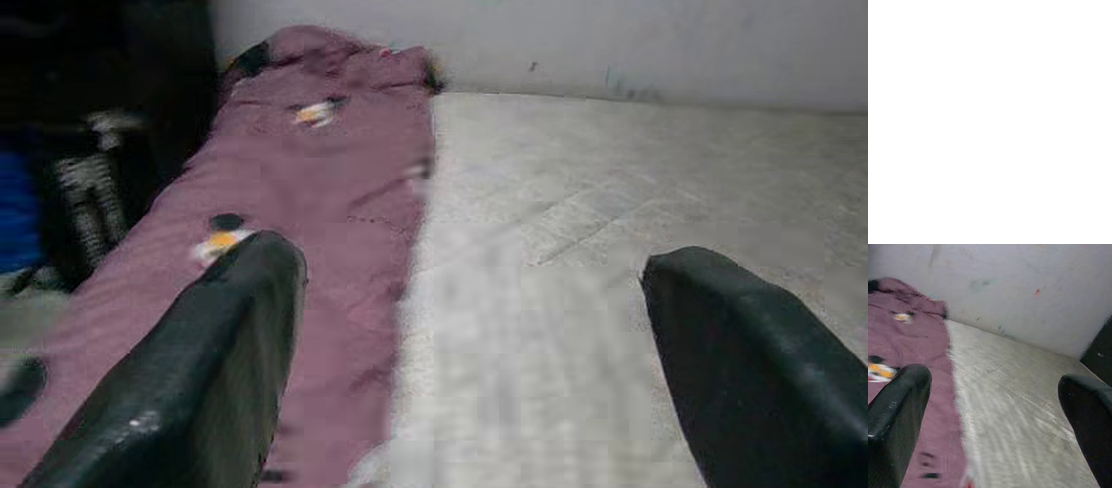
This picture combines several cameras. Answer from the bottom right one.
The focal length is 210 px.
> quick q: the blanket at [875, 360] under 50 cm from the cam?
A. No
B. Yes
A
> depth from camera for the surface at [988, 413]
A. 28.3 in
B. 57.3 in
A
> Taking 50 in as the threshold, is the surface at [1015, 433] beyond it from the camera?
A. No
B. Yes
A
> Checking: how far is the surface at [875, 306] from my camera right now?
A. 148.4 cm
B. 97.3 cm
B
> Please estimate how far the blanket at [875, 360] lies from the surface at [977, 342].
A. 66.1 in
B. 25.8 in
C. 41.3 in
B
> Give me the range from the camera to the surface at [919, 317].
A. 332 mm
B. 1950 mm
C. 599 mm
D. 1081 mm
D
